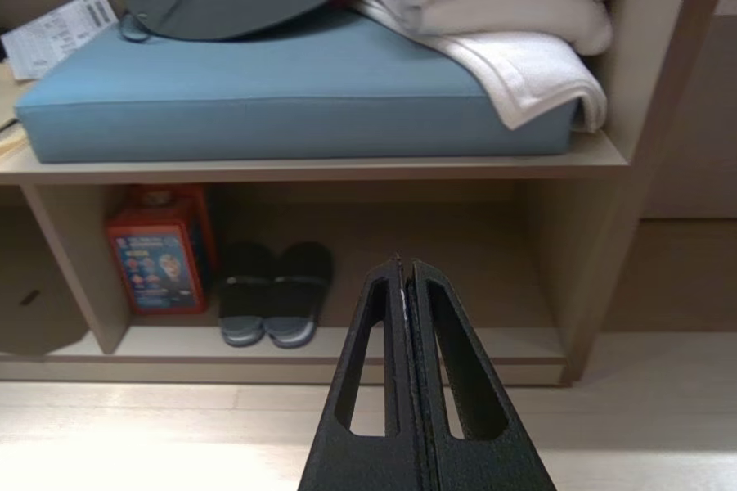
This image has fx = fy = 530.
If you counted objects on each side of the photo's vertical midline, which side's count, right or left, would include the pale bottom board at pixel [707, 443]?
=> right
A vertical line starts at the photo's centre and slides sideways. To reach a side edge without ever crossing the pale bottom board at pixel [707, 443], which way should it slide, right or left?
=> left
